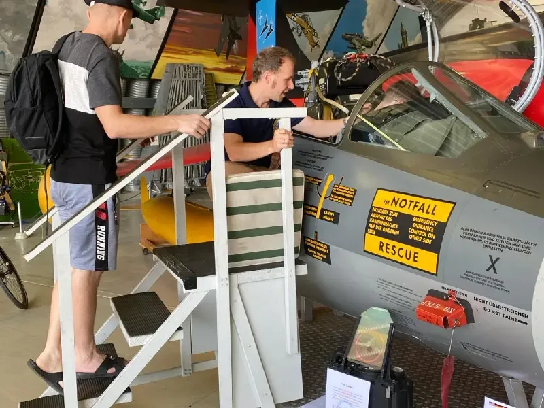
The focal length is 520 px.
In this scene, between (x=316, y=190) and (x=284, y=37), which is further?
(x=284, y=37)

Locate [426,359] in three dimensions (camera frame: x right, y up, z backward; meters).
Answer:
(1.02, -1.02, -3.43)

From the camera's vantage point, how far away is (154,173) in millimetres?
9938

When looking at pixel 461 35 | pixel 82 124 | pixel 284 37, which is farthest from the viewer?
pixel 284 37

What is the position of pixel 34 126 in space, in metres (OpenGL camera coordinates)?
(-1.03, 0.34, -2.25)

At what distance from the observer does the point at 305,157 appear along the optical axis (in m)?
2.86

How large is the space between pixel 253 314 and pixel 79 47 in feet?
4.77

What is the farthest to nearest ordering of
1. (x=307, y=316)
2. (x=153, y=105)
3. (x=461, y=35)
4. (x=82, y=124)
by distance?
(x=153, y=105), (x=461, y=35), (x=307, y=316), (x=82, y=124)

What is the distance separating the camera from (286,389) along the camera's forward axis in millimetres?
2648

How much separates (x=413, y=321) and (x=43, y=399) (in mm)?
1794

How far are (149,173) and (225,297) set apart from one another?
8155 mm

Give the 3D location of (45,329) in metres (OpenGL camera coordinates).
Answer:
(-1.78, -0.99, -4.10)

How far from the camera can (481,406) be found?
281 cm

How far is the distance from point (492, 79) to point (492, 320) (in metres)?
3.70

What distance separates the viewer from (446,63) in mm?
5293

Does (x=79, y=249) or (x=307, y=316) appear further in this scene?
(x=307, y=316)

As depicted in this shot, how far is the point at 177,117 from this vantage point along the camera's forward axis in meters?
2.23

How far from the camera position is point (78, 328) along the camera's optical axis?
2512 mm

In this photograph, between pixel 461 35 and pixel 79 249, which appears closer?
pixel 79 249

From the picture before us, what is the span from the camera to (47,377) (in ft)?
8.39

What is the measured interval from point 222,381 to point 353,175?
1166mm

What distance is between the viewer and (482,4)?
15.8 ft

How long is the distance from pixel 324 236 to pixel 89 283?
1.16 meters
